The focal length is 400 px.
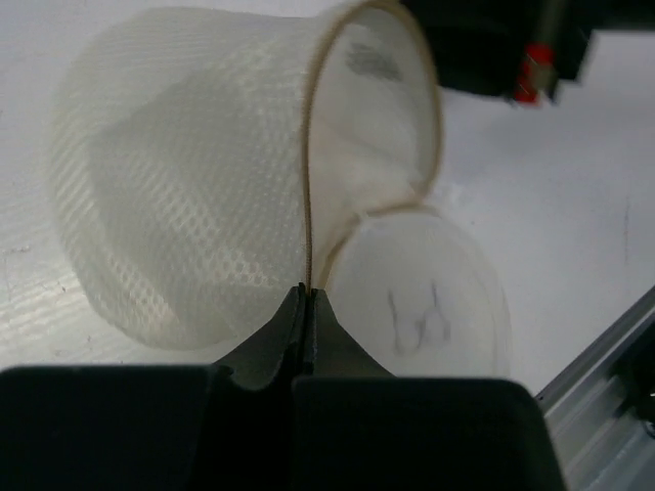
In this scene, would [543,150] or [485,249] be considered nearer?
[485,249]

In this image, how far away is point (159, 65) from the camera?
23.9 centimetres

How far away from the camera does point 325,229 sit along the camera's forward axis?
0.850ft

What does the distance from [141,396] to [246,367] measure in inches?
1.81

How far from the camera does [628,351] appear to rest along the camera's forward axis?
34.0 centimetres

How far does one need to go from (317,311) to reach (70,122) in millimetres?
193

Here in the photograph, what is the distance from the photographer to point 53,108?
216 millimetres

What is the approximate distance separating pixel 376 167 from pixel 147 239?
6.13 inches

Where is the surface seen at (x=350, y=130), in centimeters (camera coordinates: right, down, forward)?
(1.7, -8.1, 27.5)

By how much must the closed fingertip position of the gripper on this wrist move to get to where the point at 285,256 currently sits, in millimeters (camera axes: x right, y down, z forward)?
(-19, -13, 93)

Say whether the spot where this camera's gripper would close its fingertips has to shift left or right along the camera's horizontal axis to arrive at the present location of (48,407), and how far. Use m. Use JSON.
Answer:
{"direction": "left", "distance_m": 0.016}

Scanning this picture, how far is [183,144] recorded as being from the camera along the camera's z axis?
23.3 cm

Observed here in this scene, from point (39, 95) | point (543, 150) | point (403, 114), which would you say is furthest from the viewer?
point (543, 150)

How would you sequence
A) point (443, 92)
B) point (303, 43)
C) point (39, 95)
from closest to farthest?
point (39, 95)
point (303, 43)
point (443, 92)

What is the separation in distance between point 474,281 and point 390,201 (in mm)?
88

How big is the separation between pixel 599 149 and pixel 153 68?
15.29 inches

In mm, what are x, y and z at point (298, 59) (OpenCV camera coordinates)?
(-18, -125, 264)

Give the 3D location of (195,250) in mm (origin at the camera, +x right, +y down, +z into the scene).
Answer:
(-74, 1, 226)

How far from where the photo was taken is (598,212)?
0.360 metres

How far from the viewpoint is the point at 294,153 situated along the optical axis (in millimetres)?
252

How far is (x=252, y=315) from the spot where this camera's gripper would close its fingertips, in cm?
9.2

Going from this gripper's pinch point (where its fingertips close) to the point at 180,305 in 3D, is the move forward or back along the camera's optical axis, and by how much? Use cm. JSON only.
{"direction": "forward", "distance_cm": 7.1}

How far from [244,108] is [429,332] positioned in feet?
0.629

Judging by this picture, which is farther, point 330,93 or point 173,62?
point 330,93

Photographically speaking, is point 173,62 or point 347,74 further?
point 347,74

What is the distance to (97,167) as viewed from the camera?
0.715ft

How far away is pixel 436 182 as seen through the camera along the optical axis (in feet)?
0.984
